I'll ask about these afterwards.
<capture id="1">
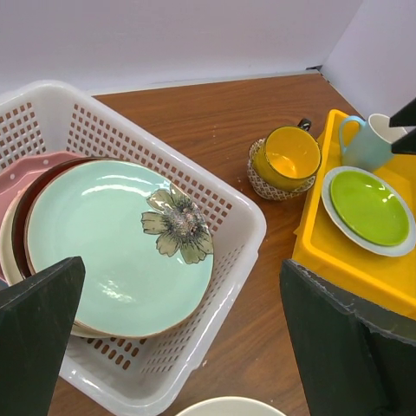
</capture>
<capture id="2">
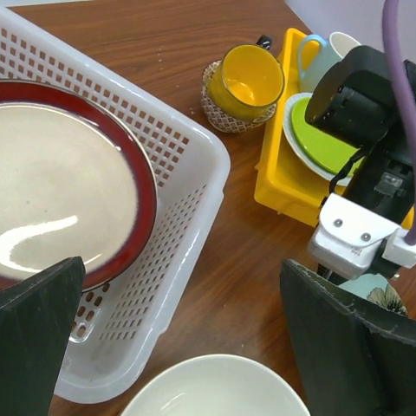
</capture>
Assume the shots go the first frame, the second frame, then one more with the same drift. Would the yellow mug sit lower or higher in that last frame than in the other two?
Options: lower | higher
higher
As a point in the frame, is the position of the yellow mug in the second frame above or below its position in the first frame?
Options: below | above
above
